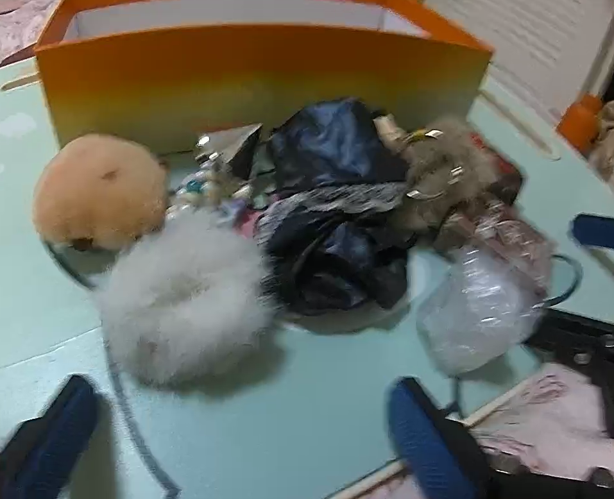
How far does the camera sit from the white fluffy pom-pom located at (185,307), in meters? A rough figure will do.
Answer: Around 0.10 m
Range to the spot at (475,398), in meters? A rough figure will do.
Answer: Around 0.13 m
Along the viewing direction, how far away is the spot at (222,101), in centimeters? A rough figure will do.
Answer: Around 17 cm
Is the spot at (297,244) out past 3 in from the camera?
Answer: Yes
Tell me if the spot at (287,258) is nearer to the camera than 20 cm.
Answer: Yes
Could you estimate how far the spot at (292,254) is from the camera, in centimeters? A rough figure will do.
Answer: Around 13 cm
